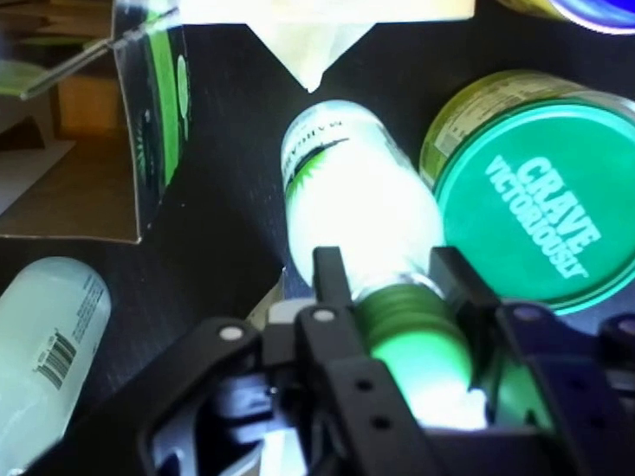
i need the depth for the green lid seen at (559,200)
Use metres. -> 0.245 metres
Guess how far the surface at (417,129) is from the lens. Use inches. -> 11.7 inches
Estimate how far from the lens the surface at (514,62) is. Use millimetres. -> 290 millimetres
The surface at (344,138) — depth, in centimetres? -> 21.9 centimetres
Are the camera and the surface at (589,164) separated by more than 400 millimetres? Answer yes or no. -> no
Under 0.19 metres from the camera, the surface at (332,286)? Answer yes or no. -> yes
